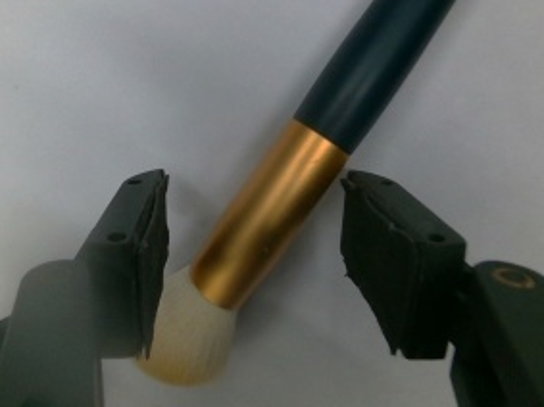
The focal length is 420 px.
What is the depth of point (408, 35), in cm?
9.2
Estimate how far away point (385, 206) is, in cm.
7.8
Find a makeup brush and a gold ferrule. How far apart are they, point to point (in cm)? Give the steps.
Makeup brush: at (208, 288), depth ≈ 10.1 cm
Gold ferrule: at (295, 175), depth ≈ 9.7 cm
Gap across the image ≈ 3.4 cm
Depth gap = 10.1 − 9.7 = 0.4 cm
Distance = √(gap across the image² + depth gap²) = √(3.4² + 0.4²) = 3.4 cm
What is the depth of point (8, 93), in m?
0.116
